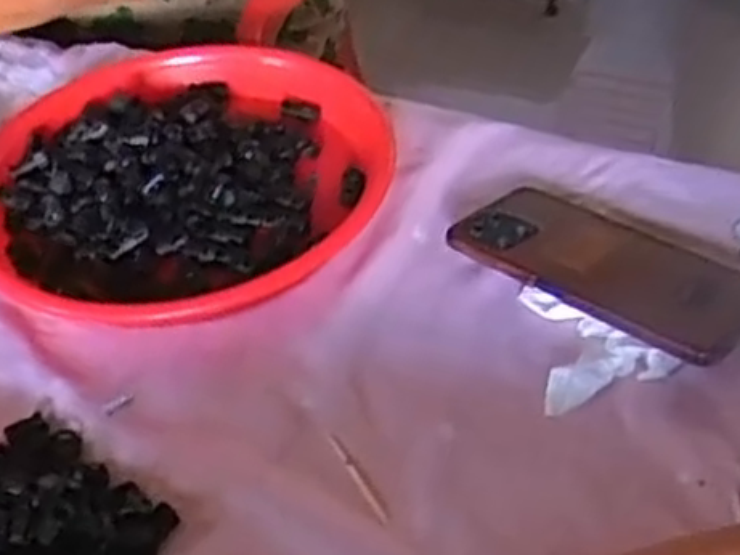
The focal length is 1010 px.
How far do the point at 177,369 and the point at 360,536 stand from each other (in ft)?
0.45

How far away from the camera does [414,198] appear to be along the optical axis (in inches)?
23.52

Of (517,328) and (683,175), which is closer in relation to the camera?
(517,328)

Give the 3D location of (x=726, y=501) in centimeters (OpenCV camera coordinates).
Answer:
(15.6, 9.8, 44.5)

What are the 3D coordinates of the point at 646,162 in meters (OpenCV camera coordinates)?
(0.167, -0.069, 0.613)

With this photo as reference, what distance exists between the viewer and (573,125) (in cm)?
225.0

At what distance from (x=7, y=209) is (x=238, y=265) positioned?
160 mm

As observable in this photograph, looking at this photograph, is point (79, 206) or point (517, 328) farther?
point (79, 206)

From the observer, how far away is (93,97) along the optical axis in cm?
67.8

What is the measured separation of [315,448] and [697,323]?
0.20 meters

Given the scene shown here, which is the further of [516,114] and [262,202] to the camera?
[516,114]

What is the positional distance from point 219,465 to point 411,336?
12.5 centimetres

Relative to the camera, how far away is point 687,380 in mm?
493

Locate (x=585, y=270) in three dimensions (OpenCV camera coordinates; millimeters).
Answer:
(111, -4, 523)

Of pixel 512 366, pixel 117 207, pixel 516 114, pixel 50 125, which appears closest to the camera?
pixel 512 366

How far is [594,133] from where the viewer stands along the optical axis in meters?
2.29

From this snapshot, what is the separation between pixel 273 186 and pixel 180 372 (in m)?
0.15

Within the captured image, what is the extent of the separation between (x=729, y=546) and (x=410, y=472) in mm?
150

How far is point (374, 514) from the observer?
1.480ft

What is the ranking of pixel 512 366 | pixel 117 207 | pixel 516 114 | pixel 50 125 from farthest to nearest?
pixel 516 114 → pixel 50 125 → pixel 117 207 → pixel 512 366

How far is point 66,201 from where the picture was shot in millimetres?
589

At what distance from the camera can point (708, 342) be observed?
482mm

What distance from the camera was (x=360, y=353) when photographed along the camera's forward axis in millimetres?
516
